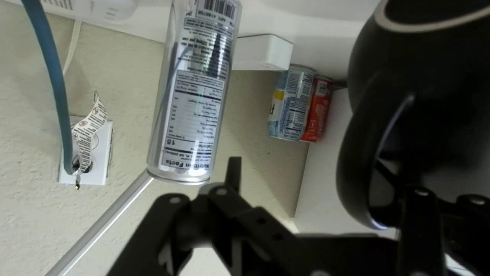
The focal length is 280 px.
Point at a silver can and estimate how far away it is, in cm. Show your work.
Pixel: (204, 19)
Edge pixels: (159, 83), (225, 94)
Size in pixels = sqrt((225 - 159)**2 + (94 - 83)**2) = 67 px
True size ~ 5.2 cm
Depth = focal length * true size / size in pixels = 280 * 5.2 / 67 = 21.7 cm
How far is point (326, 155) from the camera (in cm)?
51.1
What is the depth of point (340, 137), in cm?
47.3
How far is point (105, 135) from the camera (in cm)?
46.8
